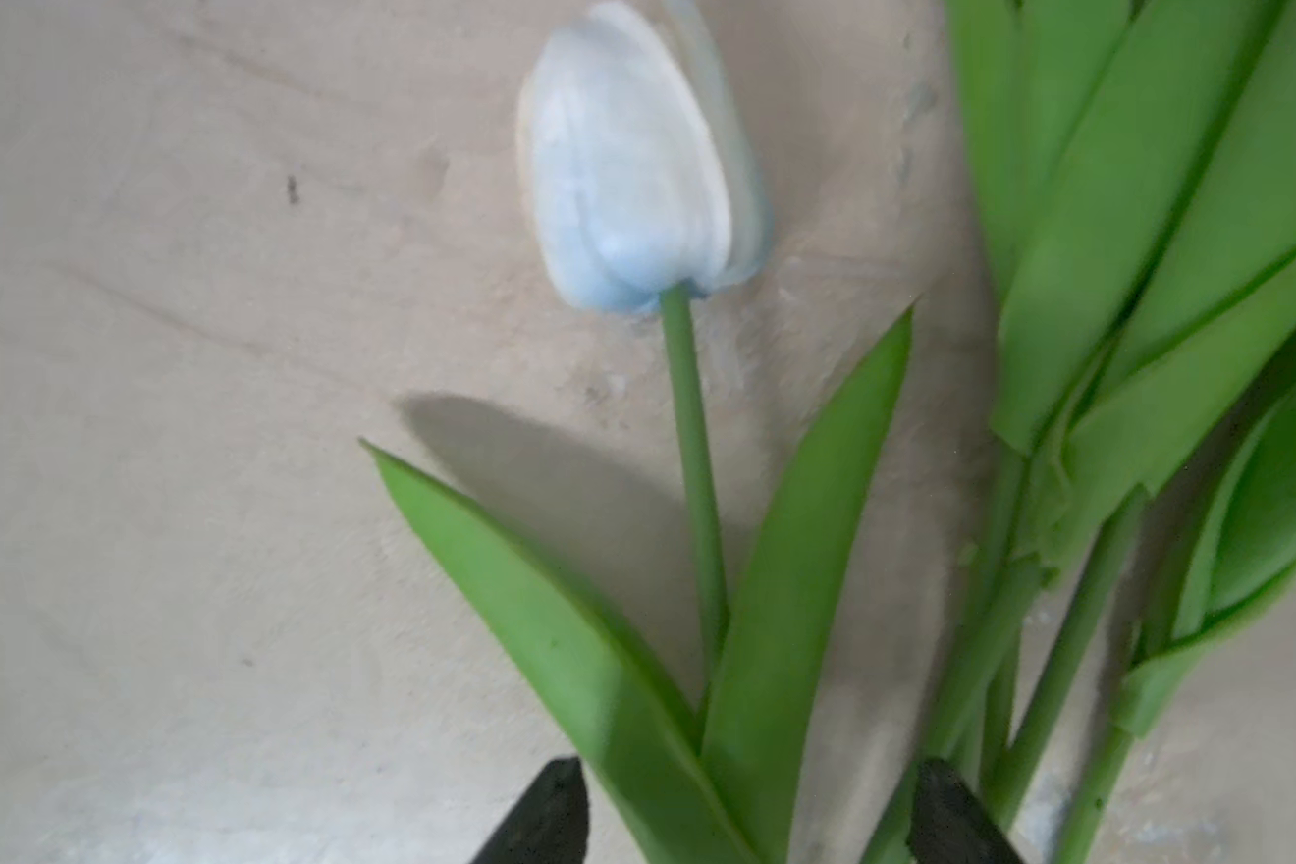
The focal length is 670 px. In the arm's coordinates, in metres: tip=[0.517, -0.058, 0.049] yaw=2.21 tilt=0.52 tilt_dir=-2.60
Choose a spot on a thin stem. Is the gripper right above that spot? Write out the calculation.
Thin stem: at (676, 305)
Going straight down, the gripper lands at: (738, 786)
Offset right in the image: about -0.009 m
Offset up in the image: about 0.069 m
Image right, in the arm's axes = (cos(yaw), sin(yaw)) = (cos(2.21), sin(2.21)) = (-0.597, 0.803)
Image up, in the arm's axes = (-sin(yaw), cos(yaw)) = (-0.803, -0.597)
Move = offset right * image right + offset up * image up = -0.009 * (-0.597, 0.803) + 0.069 * (-0.803, -0.597) = (-0.050, -0.048) m
Goal = tip + move = (0.517, -0.058) + (-0.050, -0.048) = (0.467, -0.106) m
Length of the move = sqrt((-0.050)^2 + (-0.048)^2) = 0.069 m
Lined up (within 0.02 m)? 0.069 >= 0.02, so no
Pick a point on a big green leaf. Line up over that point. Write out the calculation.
Big green leaf: at (585, 674)
Going straight down, the gripper lands at: (738, 786)
Offset right in the image: about -0.024 m
Offset up in the image: about 0.016 m
Image right, in the arm's axes = (cos(yaw), sin(yaw)) = (cos(2.21), sin(2.21)) = (-0.597, 0.803)
Image up, in the arm's axes = (-sin(yaw), cos(yaw)) = (-0.803, -0.597)
Move = offset right * image right + offset up * image up = -0.024 * (-0.597, 0.803) + 0.016 * (-0.803, -0.597) = (0.001, -0.029) m
Goal = tip + move = (0.517, -0.058) + (0.001, -0.029) = (0.518, -0.087) m
Length of the move = sqrt(0.001^2 + (-0.029)^2) = 0.029 m
Lined up before the move (within 0.02 m)? 0.029 >= 0.02, so no
